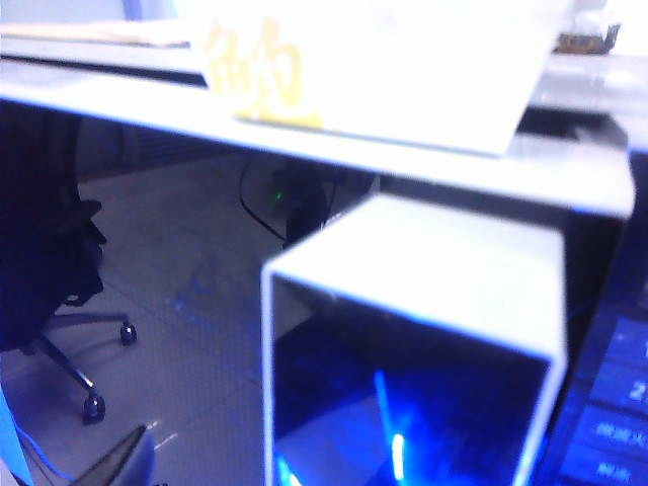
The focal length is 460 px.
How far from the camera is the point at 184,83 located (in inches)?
6.64

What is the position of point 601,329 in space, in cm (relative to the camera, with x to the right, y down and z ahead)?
(7.4, 2.4, 12.5)

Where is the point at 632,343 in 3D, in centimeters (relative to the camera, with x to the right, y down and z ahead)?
(8.1, 2.7, 12.3)

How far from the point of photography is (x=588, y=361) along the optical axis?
0.428 ft

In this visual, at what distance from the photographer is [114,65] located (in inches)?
7.09

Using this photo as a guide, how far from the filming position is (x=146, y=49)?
0.735 feet

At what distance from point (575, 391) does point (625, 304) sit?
0.032m

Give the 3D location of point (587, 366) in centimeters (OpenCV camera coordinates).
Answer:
(7.3, 3.5, 13.1)

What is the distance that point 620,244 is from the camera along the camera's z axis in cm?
11.4

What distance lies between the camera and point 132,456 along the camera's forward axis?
0.273 ft

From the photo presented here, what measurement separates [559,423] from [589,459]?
0.015m

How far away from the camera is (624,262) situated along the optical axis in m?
0.116

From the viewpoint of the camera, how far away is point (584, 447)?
0.466ft

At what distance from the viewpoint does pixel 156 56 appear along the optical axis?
20.1 centimetres

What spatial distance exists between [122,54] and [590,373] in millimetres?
215
